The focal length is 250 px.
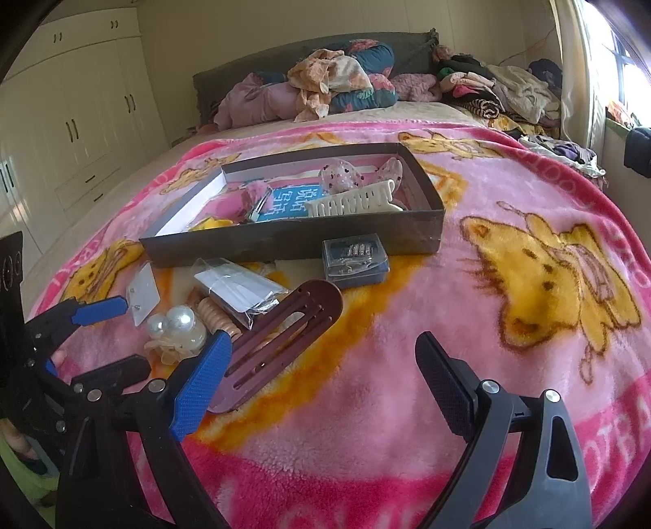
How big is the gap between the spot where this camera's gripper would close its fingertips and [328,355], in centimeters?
2.5

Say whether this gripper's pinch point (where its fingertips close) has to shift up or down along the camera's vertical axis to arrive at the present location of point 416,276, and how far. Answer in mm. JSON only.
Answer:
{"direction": "up", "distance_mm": 30}

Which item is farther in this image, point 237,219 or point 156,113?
point 156,113

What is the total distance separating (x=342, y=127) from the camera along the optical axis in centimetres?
61.8

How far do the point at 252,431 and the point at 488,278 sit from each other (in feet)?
0.61

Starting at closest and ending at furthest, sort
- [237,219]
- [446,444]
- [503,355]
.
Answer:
[446,444] → [503,355] → [237,219]

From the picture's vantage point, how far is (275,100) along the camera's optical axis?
1.07 meters

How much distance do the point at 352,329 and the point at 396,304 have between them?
0.114ft

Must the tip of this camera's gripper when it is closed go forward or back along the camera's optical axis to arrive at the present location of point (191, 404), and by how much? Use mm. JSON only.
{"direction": "back", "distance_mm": 61}

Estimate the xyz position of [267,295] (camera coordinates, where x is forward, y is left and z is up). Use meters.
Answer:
(0.162, 0.037, -0.019)

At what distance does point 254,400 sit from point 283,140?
602 mm

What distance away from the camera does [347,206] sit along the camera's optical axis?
0.608 ft

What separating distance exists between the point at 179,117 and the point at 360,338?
9.939 ft

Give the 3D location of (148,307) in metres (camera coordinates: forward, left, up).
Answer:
(0.183, 0.158, -0.036)

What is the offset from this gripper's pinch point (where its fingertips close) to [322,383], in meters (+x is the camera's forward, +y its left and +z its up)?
(0.005, 0.001, -0.031)

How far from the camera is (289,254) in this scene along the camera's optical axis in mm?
209

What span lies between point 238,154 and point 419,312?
597 millimetres

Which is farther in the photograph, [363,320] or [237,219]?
[237,219]

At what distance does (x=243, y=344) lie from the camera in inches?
5.49

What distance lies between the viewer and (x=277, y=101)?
3.494ft

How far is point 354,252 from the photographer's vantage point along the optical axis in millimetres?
173

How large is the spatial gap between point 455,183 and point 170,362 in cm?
36.1

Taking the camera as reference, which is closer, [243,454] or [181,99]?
[243,454]

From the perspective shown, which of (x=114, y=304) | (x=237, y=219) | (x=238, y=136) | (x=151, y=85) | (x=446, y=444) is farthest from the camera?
(x=151, y=85)

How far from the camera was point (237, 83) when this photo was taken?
162.8 centimetres

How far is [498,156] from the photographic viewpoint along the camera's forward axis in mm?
361

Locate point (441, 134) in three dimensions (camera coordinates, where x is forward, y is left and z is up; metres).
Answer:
(0.492, -0.285, 0.322)
